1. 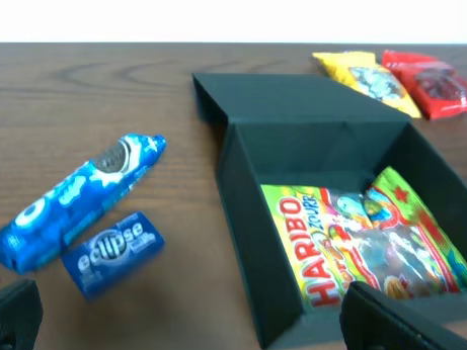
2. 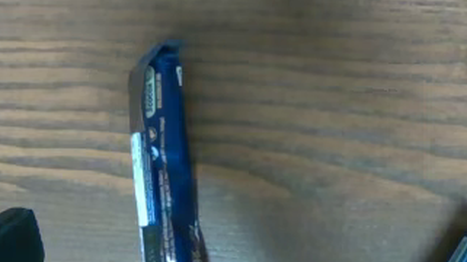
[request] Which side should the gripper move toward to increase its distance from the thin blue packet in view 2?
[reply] right
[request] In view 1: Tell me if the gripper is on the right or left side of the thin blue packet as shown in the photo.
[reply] right
